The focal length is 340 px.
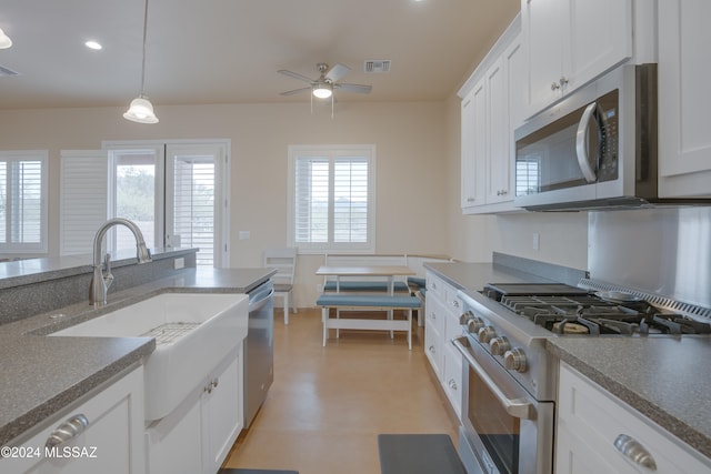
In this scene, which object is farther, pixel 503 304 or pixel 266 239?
pixel 266 239

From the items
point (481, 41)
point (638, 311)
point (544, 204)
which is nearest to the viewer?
point (638, 311)

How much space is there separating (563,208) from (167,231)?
5056 mm

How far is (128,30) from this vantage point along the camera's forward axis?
3.15 meters

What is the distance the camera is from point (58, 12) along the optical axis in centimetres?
289

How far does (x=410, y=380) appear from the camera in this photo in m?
2.75

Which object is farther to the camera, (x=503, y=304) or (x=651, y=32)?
(x=503, y=304)

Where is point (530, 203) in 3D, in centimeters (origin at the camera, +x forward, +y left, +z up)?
(168, -86, 16)

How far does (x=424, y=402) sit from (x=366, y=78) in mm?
3533

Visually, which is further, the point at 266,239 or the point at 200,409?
the point at 266,239

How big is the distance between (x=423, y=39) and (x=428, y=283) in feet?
7.61

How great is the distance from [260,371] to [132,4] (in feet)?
10.1

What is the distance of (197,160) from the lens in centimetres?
502

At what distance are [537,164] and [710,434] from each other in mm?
1280

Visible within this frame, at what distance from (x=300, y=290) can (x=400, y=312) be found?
4.89 ft

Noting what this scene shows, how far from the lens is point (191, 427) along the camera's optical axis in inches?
51.6

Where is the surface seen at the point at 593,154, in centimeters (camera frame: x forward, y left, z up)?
(116, -81, 28)

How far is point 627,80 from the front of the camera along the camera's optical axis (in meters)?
1.04

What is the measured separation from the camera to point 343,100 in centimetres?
480

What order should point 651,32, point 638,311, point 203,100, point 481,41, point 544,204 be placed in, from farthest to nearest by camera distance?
point 203,100, point 481,41, point 544,204, point 638,311, point 651,32

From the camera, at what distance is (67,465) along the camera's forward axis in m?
0.72

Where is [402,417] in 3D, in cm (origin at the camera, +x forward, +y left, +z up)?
(222, -31, -118)

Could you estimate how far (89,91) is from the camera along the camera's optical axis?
449 cm
